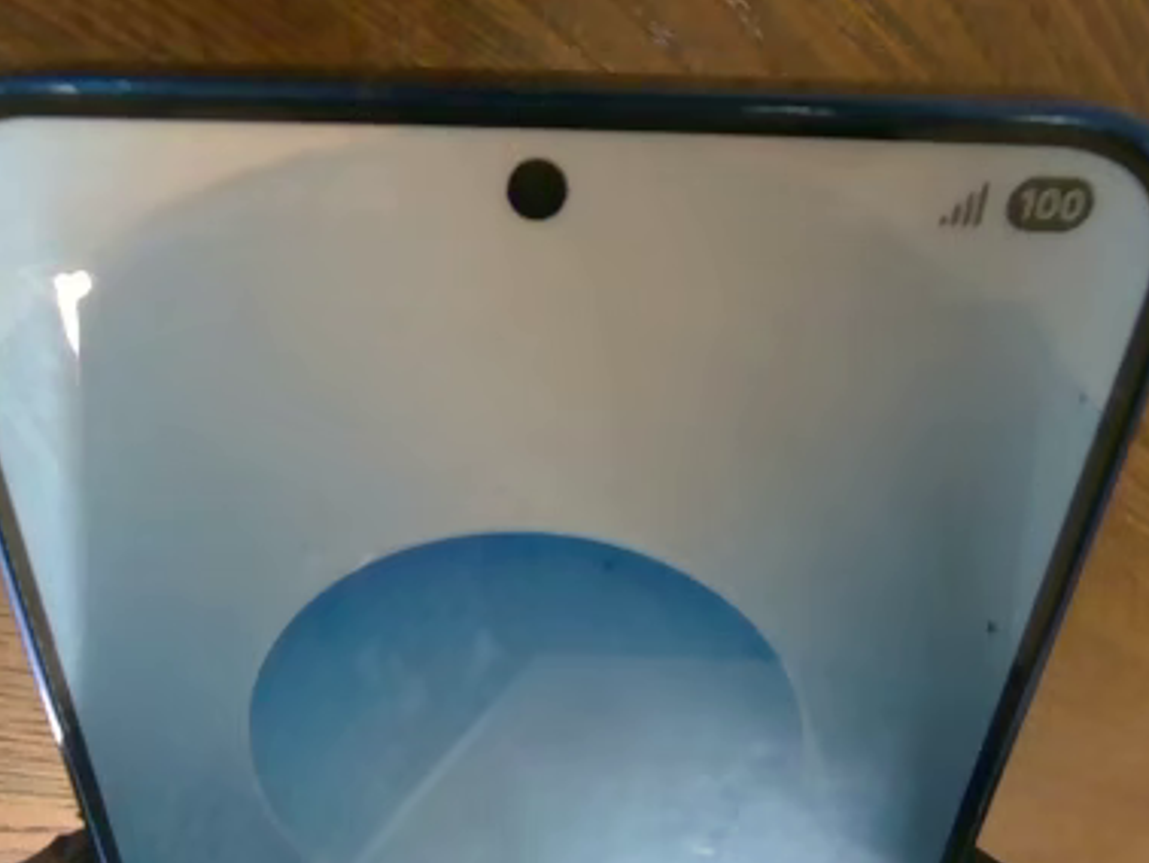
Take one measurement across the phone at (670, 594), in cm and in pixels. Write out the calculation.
True span ≈ 7.2 cm
Edge pixels: (9, 577), (1063, 605)
Apparent span = √((1063 - 9)² + (605 - 577)²) = 1054 px
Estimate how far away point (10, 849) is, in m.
0.167
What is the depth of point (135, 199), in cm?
5.5
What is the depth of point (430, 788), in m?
0.077
